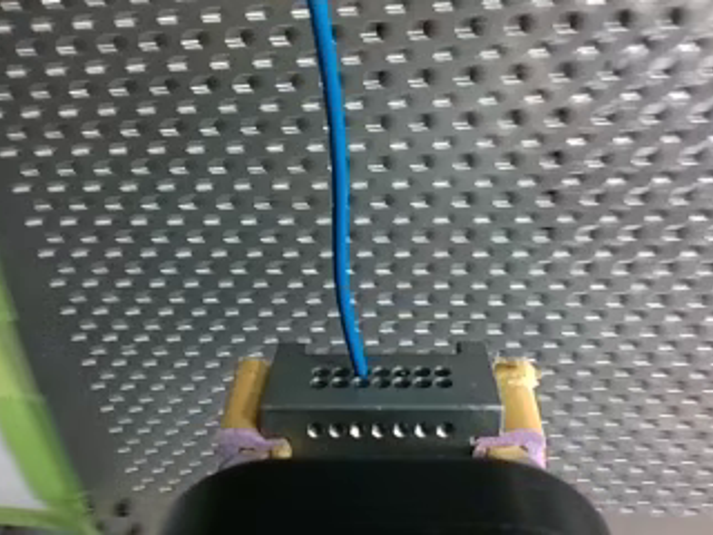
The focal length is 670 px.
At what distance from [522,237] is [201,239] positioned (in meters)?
0.17

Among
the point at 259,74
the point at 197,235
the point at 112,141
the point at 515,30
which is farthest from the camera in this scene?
the point at 197,235

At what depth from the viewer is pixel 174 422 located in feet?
1.45

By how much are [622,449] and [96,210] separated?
33.2 centimetres

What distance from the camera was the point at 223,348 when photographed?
401 millimetres

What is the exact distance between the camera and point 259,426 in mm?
114

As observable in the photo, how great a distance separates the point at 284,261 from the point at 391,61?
121 mm

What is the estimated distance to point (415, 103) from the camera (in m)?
0.30

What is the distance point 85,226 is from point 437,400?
30.1 centimetres

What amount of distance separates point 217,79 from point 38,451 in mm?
316

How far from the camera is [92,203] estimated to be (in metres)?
0.36

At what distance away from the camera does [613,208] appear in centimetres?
31.6

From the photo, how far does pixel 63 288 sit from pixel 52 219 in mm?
46

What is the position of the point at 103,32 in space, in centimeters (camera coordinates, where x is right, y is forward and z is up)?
(-11.2, 30.6, 10.4)

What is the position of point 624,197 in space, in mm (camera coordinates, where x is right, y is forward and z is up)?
(126, 313, 33)

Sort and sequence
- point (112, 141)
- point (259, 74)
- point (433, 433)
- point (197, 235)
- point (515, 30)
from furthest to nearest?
point (197, 235), point (112, 141), point (259, 74), point (515, 30), point (433, 433)

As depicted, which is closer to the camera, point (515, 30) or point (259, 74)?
point (515, 30)

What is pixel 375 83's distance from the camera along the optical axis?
0.991 feet

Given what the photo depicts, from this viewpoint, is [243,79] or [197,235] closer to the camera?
[243,79]

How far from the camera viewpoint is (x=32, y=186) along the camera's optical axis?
0.36 meters

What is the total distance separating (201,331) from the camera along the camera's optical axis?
0.39 m

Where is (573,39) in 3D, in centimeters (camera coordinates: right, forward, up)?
(9.0, 27.8, 9.4)
